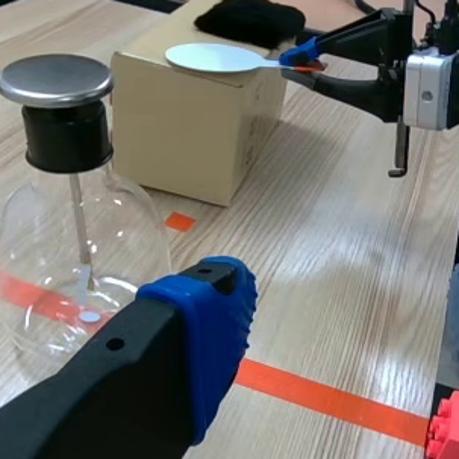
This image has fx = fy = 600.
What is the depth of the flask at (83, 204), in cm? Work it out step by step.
Physical span: about 7.4 cm
Endpoints: (1, 218), (146, 194)
Apparent span = sqrt((146 - 1)^2 + (218 - 194)^2) = 147 px
Distance from the camera = focal length * physical span / apparent span = 600 * 7.4 / 147 = 30.2 cm
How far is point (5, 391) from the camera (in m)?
0.32
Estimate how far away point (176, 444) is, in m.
0.12
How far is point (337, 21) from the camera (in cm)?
83.1
